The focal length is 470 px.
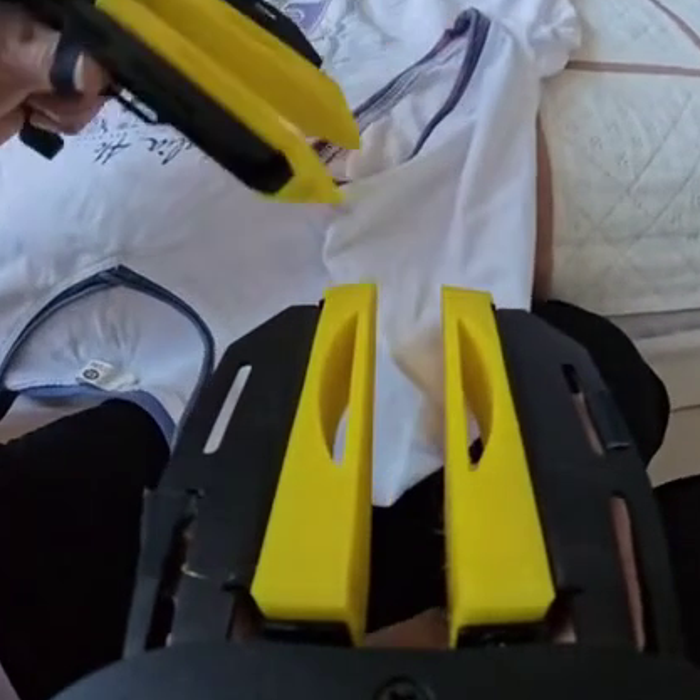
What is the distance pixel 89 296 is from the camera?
256 mm

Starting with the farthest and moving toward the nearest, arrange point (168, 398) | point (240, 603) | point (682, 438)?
point (682, 438) > point (168, 398) > point (240, 603)

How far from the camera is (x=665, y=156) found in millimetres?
215

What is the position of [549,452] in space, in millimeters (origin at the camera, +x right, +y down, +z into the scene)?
(34, 18, 74)

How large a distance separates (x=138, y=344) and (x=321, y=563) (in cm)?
23.5

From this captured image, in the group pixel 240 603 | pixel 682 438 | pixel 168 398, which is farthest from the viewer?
pixel 682 438

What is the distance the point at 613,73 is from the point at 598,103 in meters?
0.042

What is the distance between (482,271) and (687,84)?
8.60 inches

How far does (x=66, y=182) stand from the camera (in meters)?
0.258

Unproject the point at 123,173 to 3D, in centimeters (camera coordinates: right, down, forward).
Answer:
(-13.5, -10.2, 25.1)

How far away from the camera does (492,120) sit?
22.6 cm

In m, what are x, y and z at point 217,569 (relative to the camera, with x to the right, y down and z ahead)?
(-0.020, 0.032, 0.064)

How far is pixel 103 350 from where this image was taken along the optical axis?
0.883 ft

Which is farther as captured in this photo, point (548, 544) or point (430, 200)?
point (430, 200)

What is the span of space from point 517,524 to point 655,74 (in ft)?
1.061

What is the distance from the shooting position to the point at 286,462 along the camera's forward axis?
7.8cm

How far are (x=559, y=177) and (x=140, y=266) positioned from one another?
0.759 feet

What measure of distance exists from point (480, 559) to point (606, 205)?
0.226 metres

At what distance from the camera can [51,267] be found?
0.829 ft

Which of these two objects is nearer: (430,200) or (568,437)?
(568,437)

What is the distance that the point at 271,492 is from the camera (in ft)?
0.242

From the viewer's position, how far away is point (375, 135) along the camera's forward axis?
0.230 m

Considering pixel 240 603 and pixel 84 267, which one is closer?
pixel 240 603
